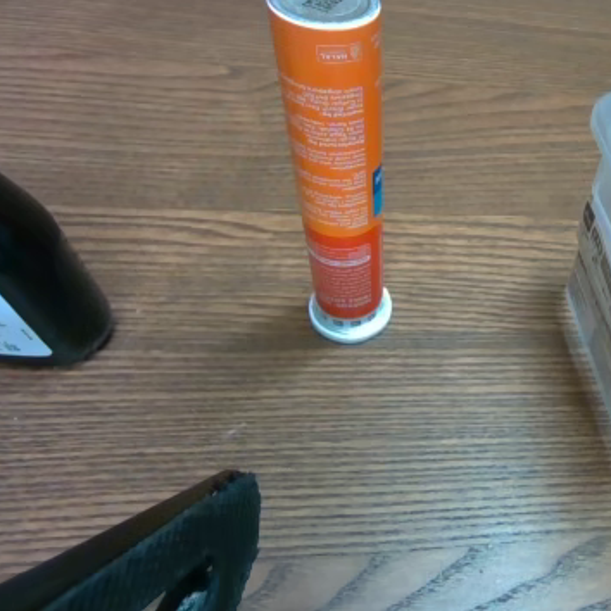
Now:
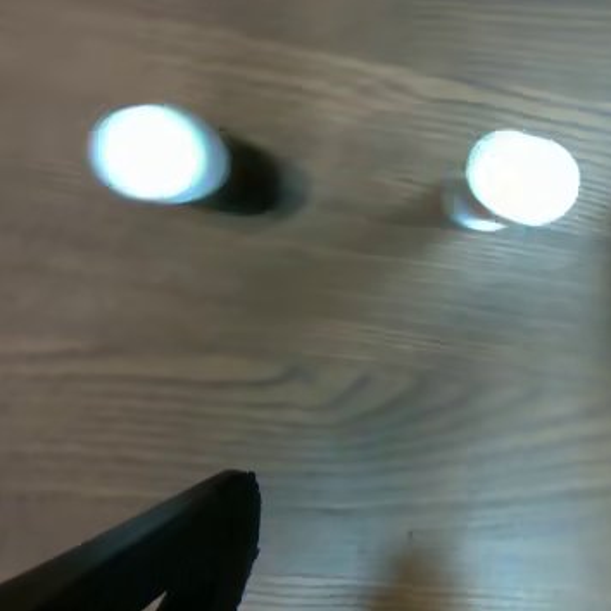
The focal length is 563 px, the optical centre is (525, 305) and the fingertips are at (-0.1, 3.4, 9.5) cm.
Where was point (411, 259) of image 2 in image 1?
[269, 390]
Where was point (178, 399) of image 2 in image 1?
out of view
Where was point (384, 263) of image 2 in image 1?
[233, 399]
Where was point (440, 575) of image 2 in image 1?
out of view
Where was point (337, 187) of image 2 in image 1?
[166, 322]
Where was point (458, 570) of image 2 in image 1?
out of view
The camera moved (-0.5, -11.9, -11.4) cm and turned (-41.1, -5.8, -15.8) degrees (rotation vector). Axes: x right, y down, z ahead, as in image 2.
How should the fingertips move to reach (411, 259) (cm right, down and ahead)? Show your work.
In image 1: (269, 390)
Lens distortion: small
Without the rotation = (269, 390) rotated by (41.1, 5.8, 15.8) degrees = (337, -129)
Disparity in y = -129 - 259 = -388 px
Pixels from centre = -129 - 305 = -434 px
Depth = (focal length × move down - pixels from centre × move ahead) / disparity = (563 × (-11.9) - (-434) × (-11.4)) / (-388) = (-6699.7 - 4947.6) / (-388) = -11647.3 / (-388) = 30.0 cm
Right of the camera = (x - centre x) × depth / focal length = (411 - 525) × 30.0 / 563 = -6.1 cm
Down from the camera = (y - centre y) × depth / focal length = (259 - 305) × 30.0 / 563 = -2.5 cm
From the fingertips = (right, down, depth) - fingertips = (-6.1, -2.5, 30.0) - (-0.1, 3.4, 9.5) = (-6.0, -5.9, 20.5) cm
Would closing now pinch that exact spot? no
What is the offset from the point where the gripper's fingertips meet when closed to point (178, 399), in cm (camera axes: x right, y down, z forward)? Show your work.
In image 1: out of view, so can't triangulate
Estimated depth ≈ 28.9 cm
Right of the camera ≈ -18.0 cm
Down from the camera ≈ 4.9 cm
From the fingertips = (right, down, depth) - fingertips = (-18.0, 4.9, 28.9) - (-0.1, 3.4, 9.5) = (-17.9, 1.5, 19.4) cm
Would closing now pinch that exact spot? no
